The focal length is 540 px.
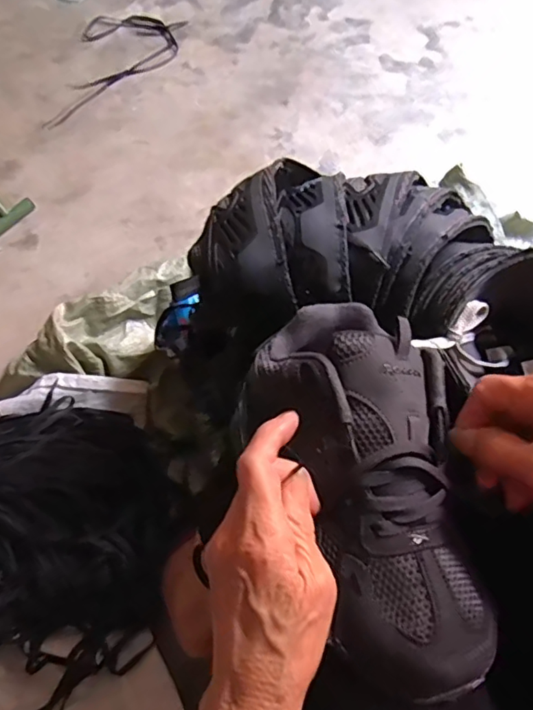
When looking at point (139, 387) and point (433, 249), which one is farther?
point (139, 387)

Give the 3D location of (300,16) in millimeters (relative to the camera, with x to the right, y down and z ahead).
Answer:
(74, -727, 1207)

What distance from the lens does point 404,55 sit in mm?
1155

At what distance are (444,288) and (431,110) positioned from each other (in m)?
0.778

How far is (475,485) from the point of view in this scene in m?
0.317

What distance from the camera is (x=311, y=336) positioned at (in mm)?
378

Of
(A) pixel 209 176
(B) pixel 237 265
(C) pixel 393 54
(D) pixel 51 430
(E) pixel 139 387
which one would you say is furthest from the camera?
(C) pixel 393 54

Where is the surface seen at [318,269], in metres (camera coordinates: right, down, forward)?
(0.044, -0.071, 0.457)

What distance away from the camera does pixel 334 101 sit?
110.2cm

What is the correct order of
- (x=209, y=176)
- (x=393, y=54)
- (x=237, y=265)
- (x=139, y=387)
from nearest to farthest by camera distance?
1. (x=237, y=265)
2. (x=139, y=387)
3. (x=209, y=176)
4. (x=393, y=54)

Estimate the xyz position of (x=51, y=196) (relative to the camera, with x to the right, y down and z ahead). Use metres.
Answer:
(-0.404, -0.297, 1.040)

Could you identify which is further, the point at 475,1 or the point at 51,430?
the point at 475,1

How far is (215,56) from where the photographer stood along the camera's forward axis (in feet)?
3.803

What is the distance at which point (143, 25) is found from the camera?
3.908 ft

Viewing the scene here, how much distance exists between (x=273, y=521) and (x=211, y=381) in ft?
1.052

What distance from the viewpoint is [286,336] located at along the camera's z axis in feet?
1.211

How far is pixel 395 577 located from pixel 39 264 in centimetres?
87.2

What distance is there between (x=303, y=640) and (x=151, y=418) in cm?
58.1

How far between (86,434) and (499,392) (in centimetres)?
53.8

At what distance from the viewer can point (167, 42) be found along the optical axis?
1.177 meters

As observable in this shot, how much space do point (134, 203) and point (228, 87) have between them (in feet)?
1.064

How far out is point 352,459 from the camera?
30.2 centimetres

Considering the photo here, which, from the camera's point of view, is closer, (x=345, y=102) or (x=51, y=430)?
(x=51, y=430)
